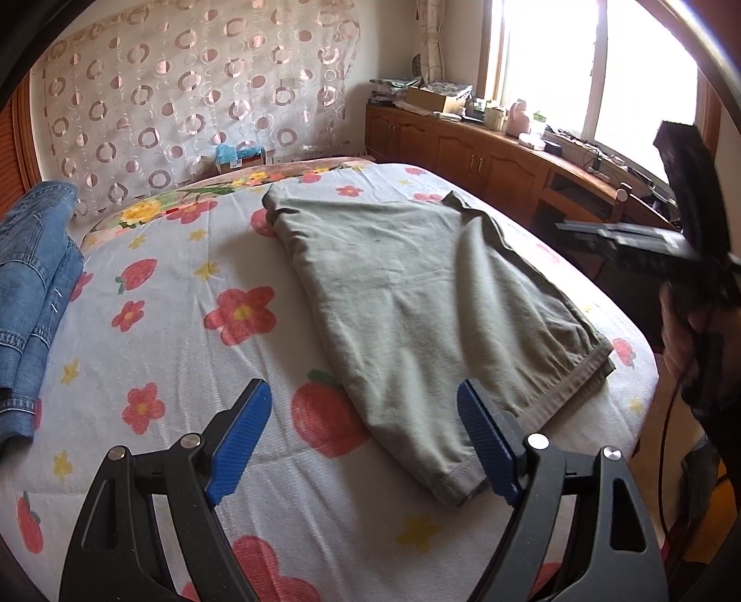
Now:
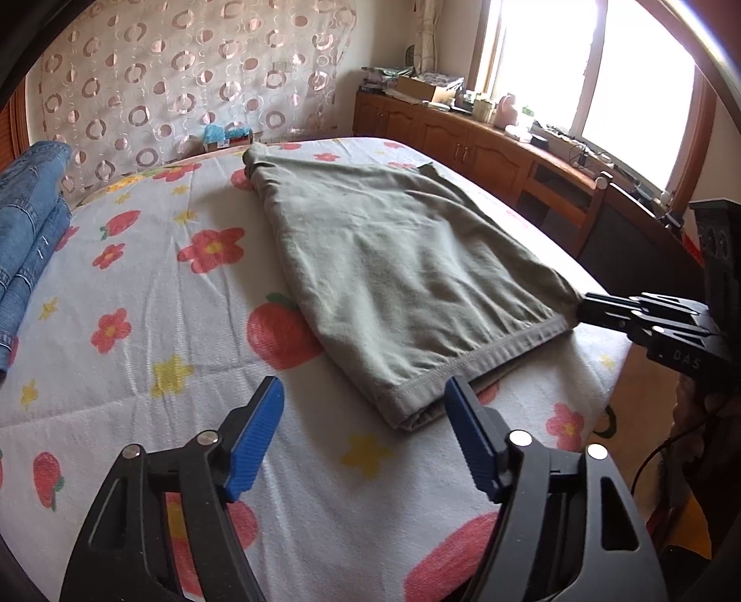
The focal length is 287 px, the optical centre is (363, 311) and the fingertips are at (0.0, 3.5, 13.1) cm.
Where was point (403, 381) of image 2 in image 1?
[454, 467]
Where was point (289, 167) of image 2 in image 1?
[314, 210]
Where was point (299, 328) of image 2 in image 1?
[346, 411]
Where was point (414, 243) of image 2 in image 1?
[453, 299]
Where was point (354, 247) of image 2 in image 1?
[395, 311]
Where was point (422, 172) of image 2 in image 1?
[448, 204]
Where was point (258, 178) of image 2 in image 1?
[282, 228]
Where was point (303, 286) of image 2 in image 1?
[349, 368]
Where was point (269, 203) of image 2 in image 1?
[300, 261]
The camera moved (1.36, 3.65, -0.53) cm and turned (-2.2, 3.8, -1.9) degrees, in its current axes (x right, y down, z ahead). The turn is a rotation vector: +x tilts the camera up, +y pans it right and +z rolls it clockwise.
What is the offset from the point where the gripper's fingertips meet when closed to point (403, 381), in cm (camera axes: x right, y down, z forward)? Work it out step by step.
In image 1: (454, 467)
Lens distortion: too large to triangulate
Depth ≈ 12.1 cm
Right of the camera = (x - centre x) × depth / focal length = (403 - 363) × 12.1 / 287 = 1.7 cm
Down from the camera = (y - centre y) × depth / focal length = (381 - 311) × 12.1 / 287 = 3.0 cm
Offset = (right, down, depth) - fingertips = (1.7, 3.0, 12.1) - (0.0, 3.5, 13.1) = (1.7, -0.5, -1.0) cm
Between the fingers? yes
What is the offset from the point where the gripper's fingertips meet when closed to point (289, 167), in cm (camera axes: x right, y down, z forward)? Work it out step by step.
In image 1: (314, 210)
Lens distortion: too large to triangulate
Depth ≈ 24.2 cm
Right of the camera ≈ -7.0 cm
Down from the camera ≈ -13.7 cm
Offset = (right, down, depth) - fingertips = (-7.0, -13.7, 24.2) - (0.0, 3.5, 13.1) = (-7.0, -17.2, 11.1) cm
Between the fingers? no
